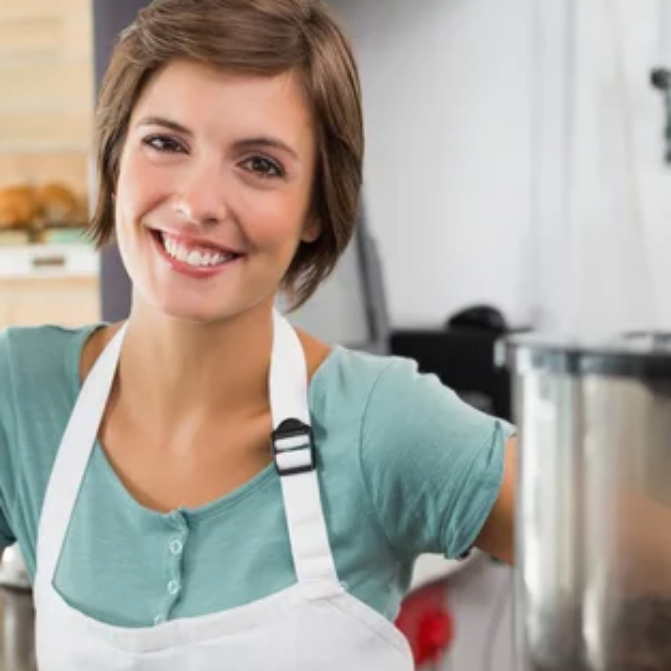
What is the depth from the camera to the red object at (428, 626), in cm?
292.8
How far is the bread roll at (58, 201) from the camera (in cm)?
297.1
